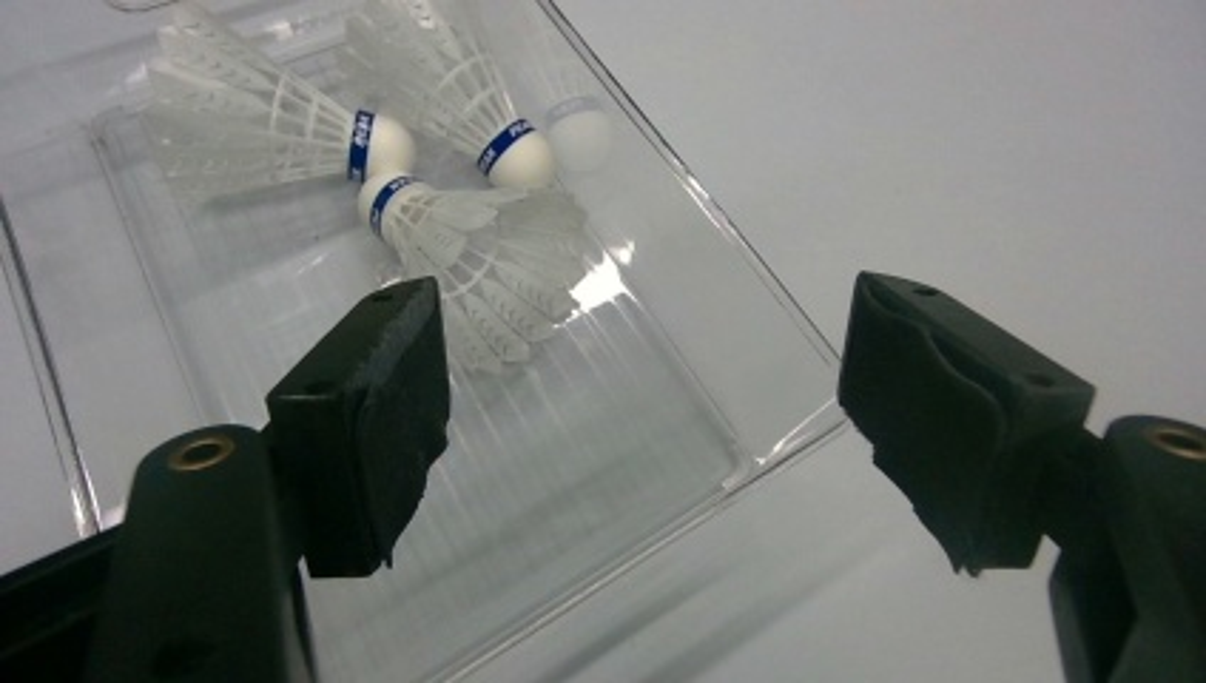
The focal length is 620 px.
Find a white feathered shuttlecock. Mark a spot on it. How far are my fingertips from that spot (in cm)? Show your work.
Where the fingertips would meet: at (630, 315), depth: about 10.8 cm
White feathered shuttlecock: at (416, 64), depth: about 20.8 cm
Ahead = object depth - fingertip depth = 20.8 - 10.8 = 10.0 cm
Right of the fingertips: about -6.8 cm
Down from the fingertips: about -9.0 cm
Total distance = sqrt(ahead^2 + right^2 + down^2) = sqrt(10.0^2 + (-6.8)^2 + (-9.0)^2) = 15.1 cm
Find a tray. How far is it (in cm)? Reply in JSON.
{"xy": [183, 297], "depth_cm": 22.0}
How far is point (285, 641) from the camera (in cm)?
5.0
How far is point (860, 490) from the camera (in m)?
0.213
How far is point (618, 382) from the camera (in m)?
0.221
